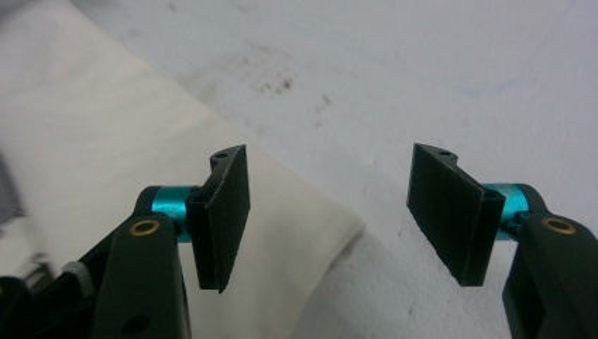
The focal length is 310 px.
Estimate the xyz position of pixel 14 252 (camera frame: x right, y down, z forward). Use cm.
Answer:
(-14.1, 4.1, 15.2)

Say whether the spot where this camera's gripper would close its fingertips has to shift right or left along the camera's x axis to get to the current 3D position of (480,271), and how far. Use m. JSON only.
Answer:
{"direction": "right", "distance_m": 0.039}

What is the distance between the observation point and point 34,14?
1.049 feet

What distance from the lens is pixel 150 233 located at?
0.065m

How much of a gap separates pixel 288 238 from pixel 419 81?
13.8cm

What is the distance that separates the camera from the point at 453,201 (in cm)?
8.3

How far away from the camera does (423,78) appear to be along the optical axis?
203 millimetres

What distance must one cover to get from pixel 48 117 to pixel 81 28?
0.425ft

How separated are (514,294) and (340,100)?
5.88 inches

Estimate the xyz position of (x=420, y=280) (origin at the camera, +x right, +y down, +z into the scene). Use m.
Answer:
(0.052, 0.048, 0.131)

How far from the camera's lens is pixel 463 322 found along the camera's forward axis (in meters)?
0.120

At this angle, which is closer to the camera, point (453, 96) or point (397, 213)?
point (397, 213)

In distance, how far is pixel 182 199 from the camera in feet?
0.255

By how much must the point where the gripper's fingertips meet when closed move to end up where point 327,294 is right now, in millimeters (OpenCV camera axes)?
(4, 47, 17)

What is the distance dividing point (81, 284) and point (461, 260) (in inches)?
3.52

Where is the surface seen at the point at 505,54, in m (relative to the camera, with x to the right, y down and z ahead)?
(0.143, -0.079, 0.211)

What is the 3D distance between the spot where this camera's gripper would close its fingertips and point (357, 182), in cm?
5.3

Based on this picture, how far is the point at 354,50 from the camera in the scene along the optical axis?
0.229m

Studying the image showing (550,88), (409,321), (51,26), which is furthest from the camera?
(51,26)

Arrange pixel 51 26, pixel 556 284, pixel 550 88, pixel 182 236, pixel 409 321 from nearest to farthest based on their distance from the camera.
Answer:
pixel 556 284, pixel 182 236, pixel 409 321, pixel 550 88, pixel 51 26

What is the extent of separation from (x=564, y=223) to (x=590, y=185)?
115 mm

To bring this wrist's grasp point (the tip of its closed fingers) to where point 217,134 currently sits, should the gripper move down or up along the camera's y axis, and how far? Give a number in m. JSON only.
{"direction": "up", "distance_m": 0.027}

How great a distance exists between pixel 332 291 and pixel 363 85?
0.440ft

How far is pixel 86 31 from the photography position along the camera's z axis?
0.939ft

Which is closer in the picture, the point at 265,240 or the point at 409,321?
the point at 409,321

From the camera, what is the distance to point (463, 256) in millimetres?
80

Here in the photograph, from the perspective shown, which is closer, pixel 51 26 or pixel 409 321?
pixel 409 321
